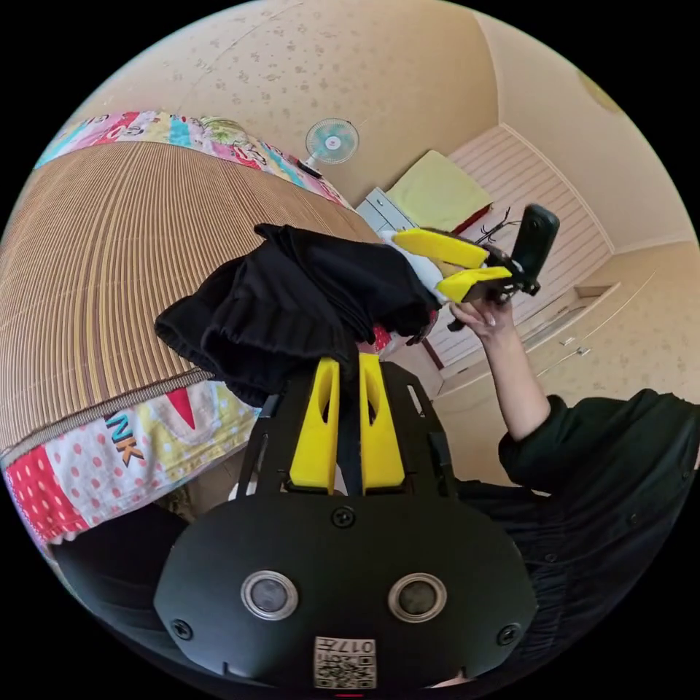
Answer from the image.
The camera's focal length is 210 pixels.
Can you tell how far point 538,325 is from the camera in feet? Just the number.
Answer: 5.7
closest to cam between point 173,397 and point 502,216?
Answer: point 173,397
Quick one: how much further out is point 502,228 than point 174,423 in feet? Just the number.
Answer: 4.9
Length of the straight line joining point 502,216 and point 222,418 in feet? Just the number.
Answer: 9.3
